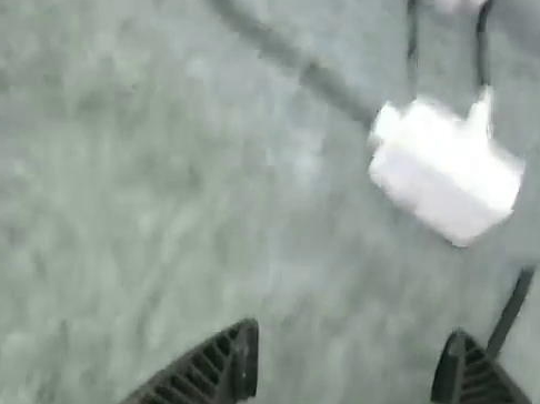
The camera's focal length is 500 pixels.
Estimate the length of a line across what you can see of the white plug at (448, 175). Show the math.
Physical size ≈ 5.7 cm
Edges: (415, 100), (477, 238)
Apparent size = √((477 − 415)² + (238 − 100)²) = 151 px
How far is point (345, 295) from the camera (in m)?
0.174
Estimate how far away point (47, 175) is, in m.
0.154
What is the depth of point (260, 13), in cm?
19.8
